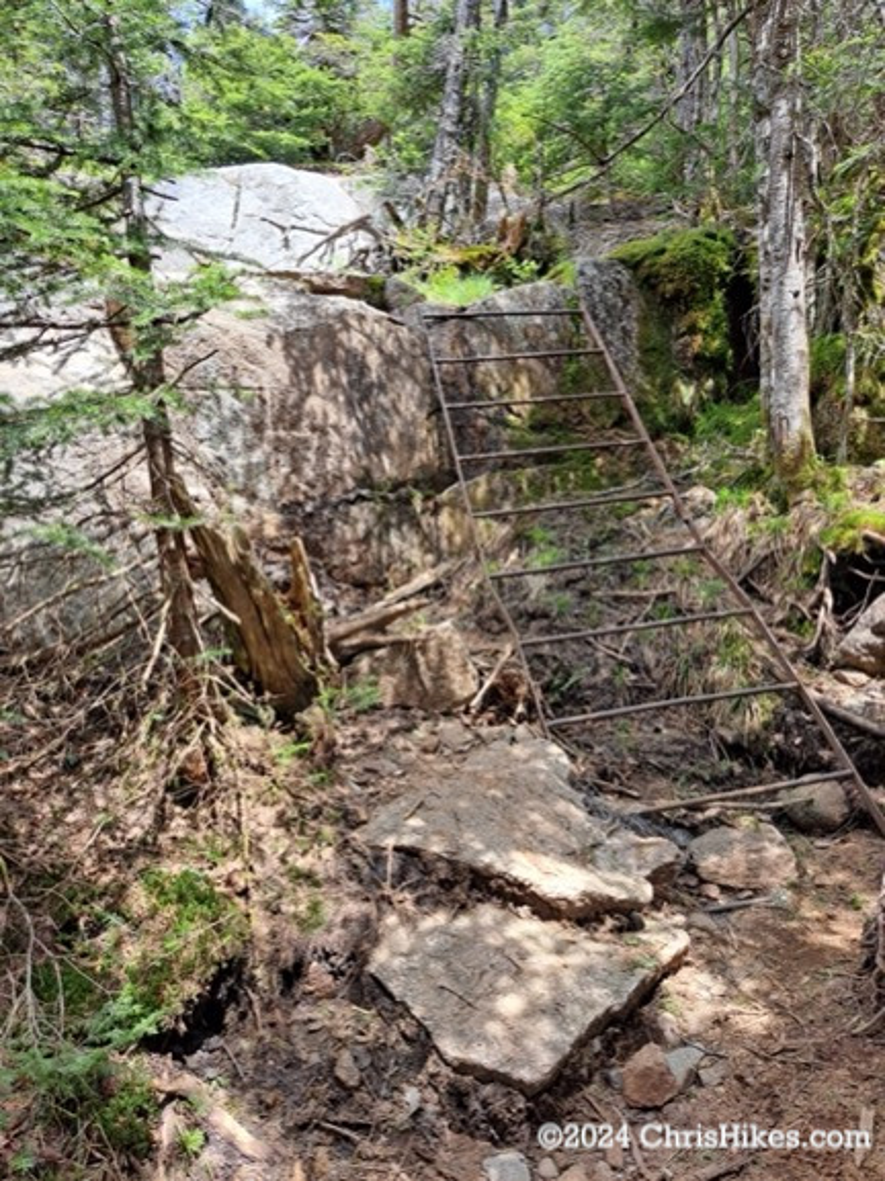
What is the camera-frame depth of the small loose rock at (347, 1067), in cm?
232.2
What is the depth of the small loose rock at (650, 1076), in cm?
229.5
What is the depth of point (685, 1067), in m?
2.37
